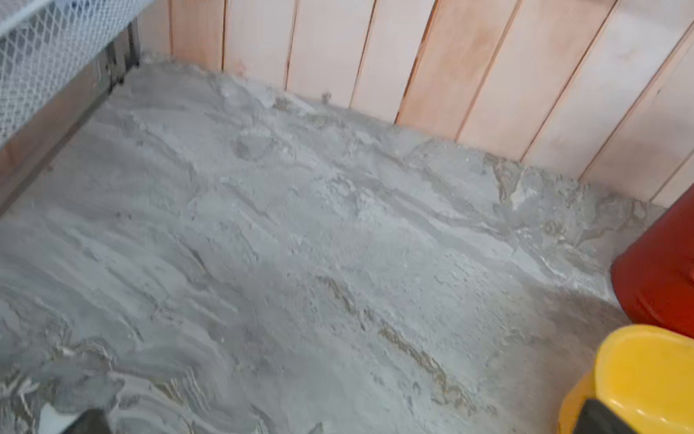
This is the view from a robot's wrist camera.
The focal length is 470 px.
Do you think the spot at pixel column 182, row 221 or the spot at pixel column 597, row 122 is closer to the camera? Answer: spot at pixel column 182, row 221
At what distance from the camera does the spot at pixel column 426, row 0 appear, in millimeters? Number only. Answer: 366
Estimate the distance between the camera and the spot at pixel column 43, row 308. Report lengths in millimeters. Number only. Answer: 279
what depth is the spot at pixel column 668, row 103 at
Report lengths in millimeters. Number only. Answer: 393
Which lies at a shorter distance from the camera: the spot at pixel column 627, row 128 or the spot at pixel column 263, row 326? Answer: spot at pixel column 263, row 326
